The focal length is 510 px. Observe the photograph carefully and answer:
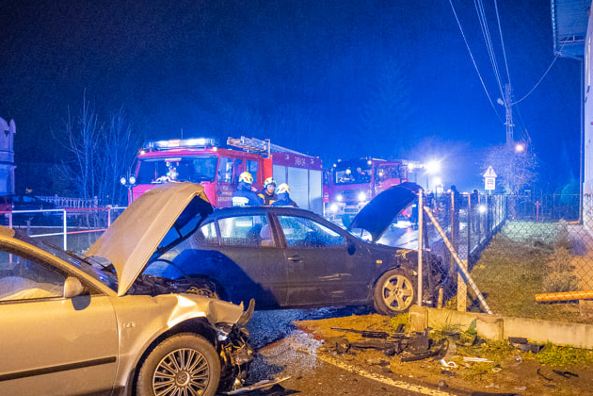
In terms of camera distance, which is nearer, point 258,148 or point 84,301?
point 84,301

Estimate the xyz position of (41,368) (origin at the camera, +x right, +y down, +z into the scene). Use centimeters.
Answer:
(-168, 112, 349)

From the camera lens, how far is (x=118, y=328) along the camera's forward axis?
3756 millimetres

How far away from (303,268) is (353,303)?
2.89 feet

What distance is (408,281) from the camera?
718 cm

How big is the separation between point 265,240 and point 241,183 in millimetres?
6448

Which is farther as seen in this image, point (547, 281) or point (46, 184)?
point (46, 184)

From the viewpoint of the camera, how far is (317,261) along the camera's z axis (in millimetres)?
6778

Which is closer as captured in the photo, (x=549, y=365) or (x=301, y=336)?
(x=549, y=365)

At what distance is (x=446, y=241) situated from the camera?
6466 millimetres

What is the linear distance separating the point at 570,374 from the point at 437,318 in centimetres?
167

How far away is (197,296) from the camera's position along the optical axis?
169 inches

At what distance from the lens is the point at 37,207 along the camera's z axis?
92.9 feet

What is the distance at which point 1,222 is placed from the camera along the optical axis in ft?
43.8

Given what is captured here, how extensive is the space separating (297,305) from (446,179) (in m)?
54.1

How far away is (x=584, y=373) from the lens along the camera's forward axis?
4803 mm

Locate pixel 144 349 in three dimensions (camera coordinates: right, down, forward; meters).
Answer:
(-1.12, 1.11, 3.86)

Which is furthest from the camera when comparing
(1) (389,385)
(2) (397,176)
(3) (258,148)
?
(2) (397,176)

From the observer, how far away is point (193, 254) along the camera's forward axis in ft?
21.3

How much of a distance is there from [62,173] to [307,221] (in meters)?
43.2

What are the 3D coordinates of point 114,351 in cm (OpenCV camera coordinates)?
(-129, 109, 373)

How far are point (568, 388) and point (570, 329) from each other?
1.14 m

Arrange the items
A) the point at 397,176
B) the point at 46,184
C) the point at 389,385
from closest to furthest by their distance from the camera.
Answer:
1. the point at 389,385
2. the point at 397,176
3. the point at 46,184
